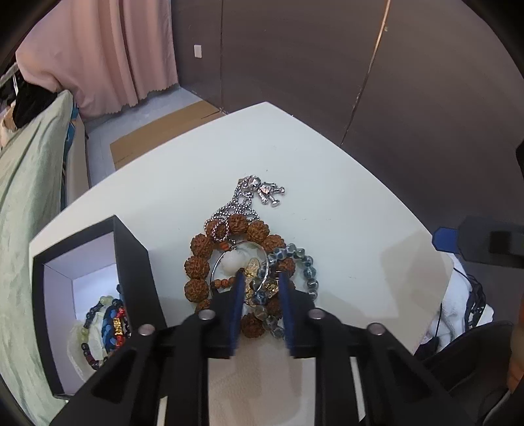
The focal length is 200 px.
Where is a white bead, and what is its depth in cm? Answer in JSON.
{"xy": [233, 259], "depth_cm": 14.9}
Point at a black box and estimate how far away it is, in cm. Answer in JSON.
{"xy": [102, 256], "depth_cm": 12.8}
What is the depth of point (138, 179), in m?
0.197
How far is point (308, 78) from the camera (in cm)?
53.3
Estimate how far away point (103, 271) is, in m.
0.140
